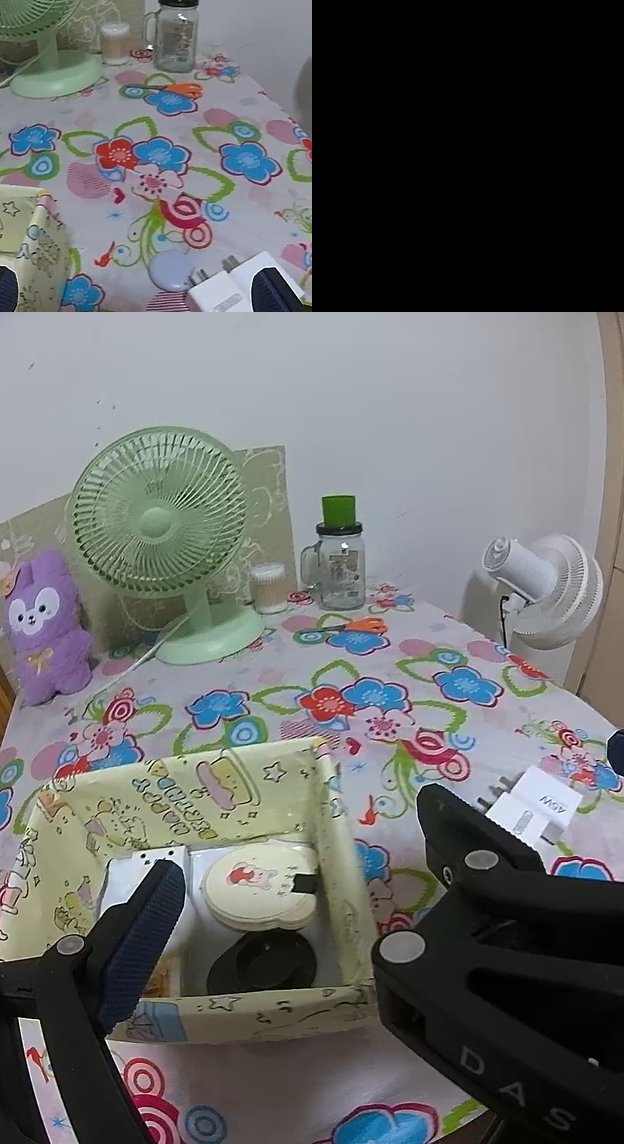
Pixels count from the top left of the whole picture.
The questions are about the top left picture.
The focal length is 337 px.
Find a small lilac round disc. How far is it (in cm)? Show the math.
Position in the image: (171, 269)
Endpoints: (148, 270), (194, 270)
Apparent size = 194 - 148 = 46 px
Physical size: about 4.1 cm
Distance from the camera = focal length * physical size / apparent size = 337 * 4.1 / 46 = 30.0 cm
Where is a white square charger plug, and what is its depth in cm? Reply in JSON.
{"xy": [223, 292], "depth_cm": 25.3}
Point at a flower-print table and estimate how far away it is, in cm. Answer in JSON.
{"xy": [191, 147], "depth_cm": 42.8}
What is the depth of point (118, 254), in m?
0.311
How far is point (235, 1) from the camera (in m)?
0.652
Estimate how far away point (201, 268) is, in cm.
29.5
